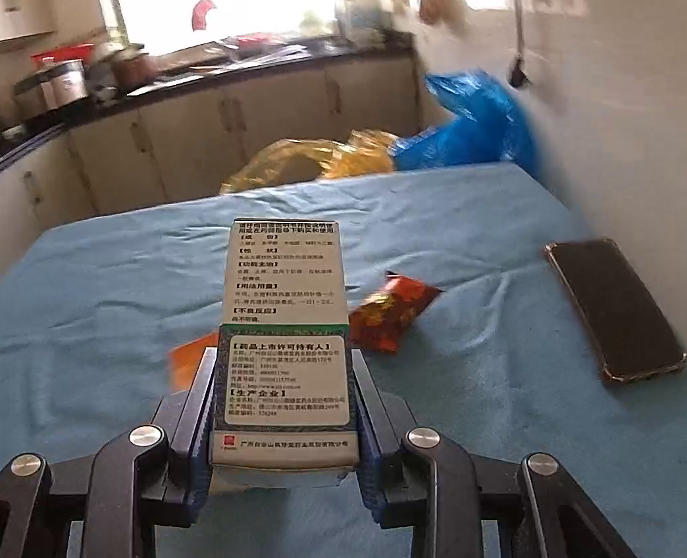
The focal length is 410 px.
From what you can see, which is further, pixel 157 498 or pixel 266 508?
pixel 266 508

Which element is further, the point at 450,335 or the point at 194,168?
the point at 194,168

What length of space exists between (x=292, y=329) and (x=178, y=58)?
2.08 metres

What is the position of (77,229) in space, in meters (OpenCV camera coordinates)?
(-0.380, -0.068, 0.488)

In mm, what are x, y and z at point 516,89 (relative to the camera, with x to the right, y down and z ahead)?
(344, -349, 662)

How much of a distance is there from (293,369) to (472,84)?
84.4 cm

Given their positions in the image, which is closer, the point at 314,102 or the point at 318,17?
the point at 314,102

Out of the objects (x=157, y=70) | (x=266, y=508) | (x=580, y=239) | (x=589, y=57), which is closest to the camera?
(x=266, y=508)

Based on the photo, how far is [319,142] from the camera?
2.987 feet

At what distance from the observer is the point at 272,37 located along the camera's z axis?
5.460 feet

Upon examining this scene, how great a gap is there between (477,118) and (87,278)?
28.24 inches

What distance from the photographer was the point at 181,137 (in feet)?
4.61

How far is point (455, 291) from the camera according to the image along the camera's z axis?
31.9cm

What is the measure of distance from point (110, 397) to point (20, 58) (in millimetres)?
2384

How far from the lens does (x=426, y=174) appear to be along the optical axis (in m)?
0.51

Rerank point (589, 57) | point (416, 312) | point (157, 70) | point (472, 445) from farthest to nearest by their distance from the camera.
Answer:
1. point (157, 70)
2. point (589, 57)
3. point (416, 312)
4. point (472, 445)

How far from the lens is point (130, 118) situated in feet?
4.38

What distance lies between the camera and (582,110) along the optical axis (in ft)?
1.57

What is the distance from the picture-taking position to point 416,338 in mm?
282

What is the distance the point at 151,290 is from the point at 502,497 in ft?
1.18

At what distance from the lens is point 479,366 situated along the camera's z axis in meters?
0.25

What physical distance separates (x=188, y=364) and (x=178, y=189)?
1.47 meters

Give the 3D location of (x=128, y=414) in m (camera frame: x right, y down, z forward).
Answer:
(-0.143, 0.096, 0.238)
